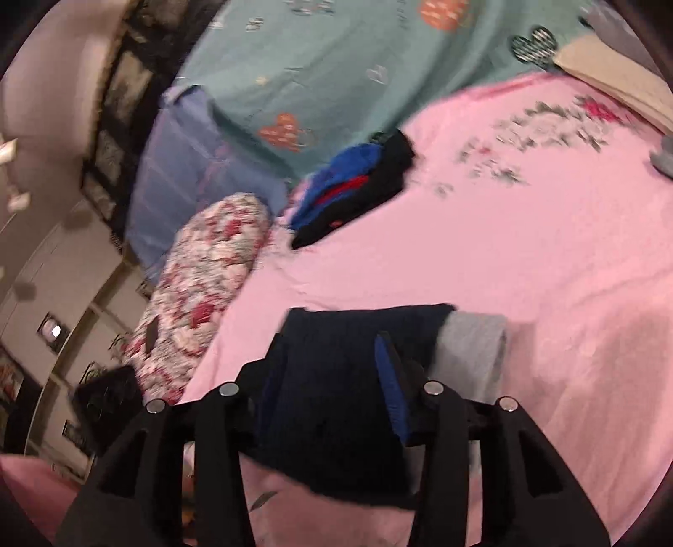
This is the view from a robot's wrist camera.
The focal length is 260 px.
Depth reading at the surface at 513,336?

It's roughly 15.6 centimeters from the lens.

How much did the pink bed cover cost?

Can't tell from the photo

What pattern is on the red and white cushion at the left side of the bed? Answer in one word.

Floral

Depth-wise, which is further back, the spot located at 337,379 or the spot located at 206,290?

The spot located at 206,290 is further away.

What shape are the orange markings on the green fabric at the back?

Heart shapes

